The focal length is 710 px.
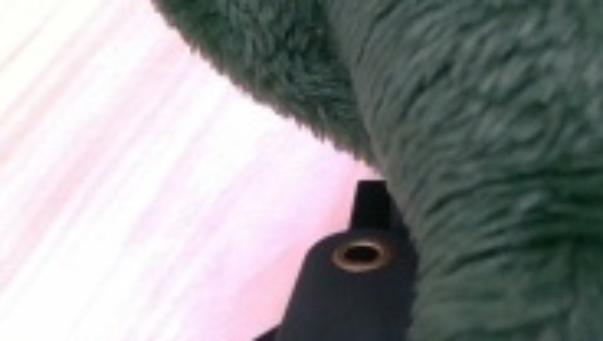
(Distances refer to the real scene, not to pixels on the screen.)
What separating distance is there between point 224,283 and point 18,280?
0.225 feet

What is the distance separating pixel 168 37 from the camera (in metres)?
0.288

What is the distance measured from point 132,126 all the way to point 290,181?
0.063m

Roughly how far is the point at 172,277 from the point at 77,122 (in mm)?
70

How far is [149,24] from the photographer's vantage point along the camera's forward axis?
29.1 centimetres

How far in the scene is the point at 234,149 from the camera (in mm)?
269

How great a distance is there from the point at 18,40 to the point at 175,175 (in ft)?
0.285

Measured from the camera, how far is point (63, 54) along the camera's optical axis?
29.2cm

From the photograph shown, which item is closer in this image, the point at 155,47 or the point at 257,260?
the point at 257,260

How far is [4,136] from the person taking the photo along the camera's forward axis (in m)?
0.283

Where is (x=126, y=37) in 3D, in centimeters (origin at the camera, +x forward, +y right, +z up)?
(29.1, -6.6, 5.2)

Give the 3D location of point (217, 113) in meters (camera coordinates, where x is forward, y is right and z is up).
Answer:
(0.275, -0.030, 0.022)

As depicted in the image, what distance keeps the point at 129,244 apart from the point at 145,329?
0.030 meters

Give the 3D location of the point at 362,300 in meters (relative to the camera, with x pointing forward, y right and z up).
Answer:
(0.078, 0.007, -0.014)

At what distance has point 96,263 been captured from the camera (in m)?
0.262

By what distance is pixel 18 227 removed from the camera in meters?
0.270

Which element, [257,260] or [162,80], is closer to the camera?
[257,260]

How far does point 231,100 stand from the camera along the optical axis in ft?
0.903

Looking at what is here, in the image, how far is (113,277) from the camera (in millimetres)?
260

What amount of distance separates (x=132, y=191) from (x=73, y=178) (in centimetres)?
2.2
